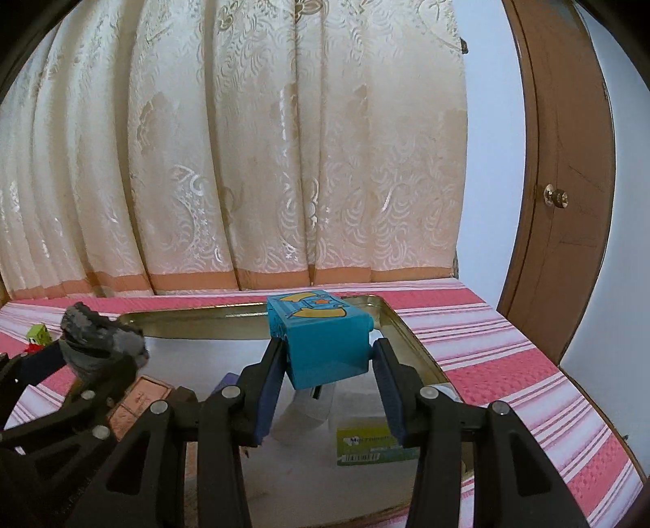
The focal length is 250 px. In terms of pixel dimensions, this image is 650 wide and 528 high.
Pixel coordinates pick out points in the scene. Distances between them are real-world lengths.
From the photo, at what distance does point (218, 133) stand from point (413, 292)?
37.1cm

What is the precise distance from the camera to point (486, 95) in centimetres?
33.4

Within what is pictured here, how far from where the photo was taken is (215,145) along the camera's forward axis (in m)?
0.27

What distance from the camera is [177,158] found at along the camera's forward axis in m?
0.26

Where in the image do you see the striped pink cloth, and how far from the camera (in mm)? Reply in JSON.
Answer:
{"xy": [508, 366], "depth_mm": 217}

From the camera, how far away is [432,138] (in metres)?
0.29

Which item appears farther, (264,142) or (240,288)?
(240,288)

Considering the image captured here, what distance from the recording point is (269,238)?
342 millimetres

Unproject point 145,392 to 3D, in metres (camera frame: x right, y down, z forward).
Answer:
(-0.152, 0.094, 0.151)

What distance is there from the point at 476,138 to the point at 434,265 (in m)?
0.28

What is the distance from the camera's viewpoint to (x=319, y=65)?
22.9 centimetres

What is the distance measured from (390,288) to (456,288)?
12.4 cm

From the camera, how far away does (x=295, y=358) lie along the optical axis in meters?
0.10

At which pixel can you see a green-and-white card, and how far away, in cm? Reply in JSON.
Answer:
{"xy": [370, 445], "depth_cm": 12.0}

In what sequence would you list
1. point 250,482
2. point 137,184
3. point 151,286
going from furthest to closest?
point 151,286
point 137,184
point 250,482

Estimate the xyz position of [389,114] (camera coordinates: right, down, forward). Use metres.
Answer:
(0.081, -0.217, 0.269)

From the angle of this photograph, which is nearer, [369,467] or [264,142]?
[369,467]

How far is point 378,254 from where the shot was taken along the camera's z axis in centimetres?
38.2

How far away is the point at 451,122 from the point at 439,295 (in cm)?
26.9
